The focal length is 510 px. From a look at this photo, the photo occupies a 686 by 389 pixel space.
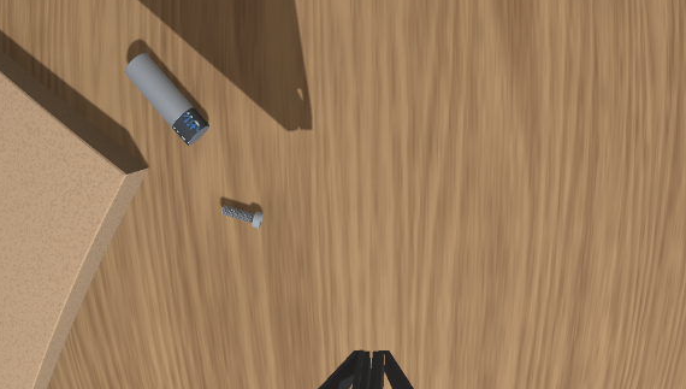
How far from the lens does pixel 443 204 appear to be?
0.239m

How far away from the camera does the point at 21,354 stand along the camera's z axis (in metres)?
0.244

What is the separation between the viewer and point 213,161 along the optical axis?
0.244m

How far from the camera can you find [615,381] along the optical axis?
9.80 inches

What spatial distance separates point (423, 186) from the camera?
23.9cm

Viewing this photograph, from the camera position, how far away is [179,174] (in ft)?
0.808

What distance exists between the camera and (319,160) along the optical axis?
24.0cm

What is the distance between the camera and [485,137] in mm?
232
